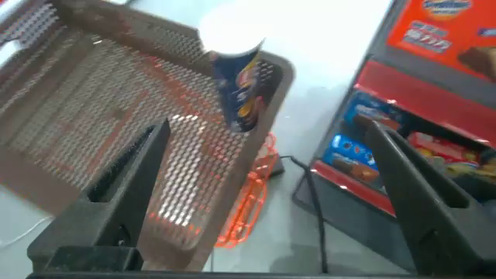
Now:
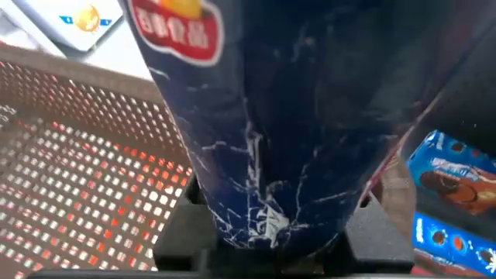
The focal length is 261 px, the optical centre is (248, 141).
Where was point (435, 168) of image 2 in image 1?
[359, 111]
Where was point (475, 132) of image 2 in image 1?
hidden
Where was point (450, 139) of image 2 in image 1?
hidden
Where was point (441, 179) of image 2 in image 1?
[361, 118]
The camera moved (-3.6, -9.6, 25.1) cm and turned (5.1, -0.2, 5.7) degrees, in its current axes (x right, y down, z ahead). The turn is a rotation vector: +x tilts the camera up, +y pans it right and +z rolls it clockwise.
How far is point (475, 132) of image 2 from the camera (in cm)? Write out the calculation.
In image 1: hidden, so can't triangulate
Depth ≈ 44.1 cm
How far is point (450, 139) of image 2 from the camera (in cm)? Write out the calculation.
In image 1: hidden, so can't triangulate
Depth ≈ 47.2 cm
